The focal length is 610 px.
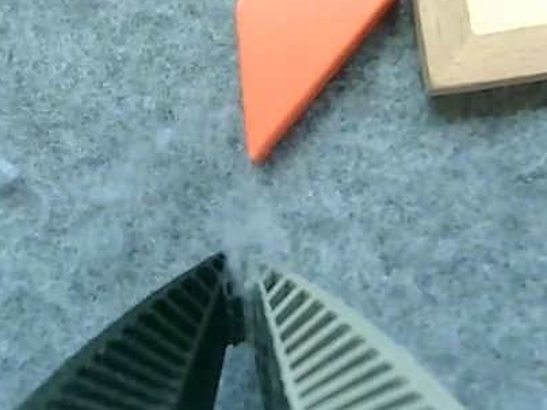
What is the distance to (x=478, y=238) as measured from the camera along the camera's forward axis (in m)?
0.130

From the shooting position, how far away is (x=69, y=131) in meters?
0.142

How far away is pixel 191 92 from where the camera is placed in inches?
5.45

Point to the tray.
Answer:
(535, 53)

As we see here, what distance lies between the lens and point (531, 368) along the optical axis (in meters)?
0.128

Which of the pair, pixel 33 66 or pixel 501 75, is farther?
pixel 33 66

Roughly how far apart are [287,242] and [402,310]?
28 mm

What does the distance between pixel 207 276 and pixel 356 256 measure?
1.29 inches

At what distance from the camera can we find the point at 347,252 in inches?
5.25

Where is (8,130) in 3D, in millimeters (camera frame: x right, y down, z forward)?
(-63, -18, 144)

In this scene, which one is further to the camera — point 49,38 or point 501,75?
point 49,38

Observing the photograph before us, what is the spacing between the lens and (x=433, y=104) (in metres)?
0.132

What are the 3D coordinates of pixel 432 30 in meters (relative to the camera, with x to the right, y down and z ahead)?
(0.033, -0.036, 0.124)

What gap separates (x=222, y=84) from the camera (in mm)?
138

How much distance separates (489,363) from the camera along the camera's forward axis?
0.424 ft

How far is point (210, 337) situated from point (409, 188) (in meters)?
0.053

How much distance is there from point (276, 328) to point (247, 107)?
4.8 cm
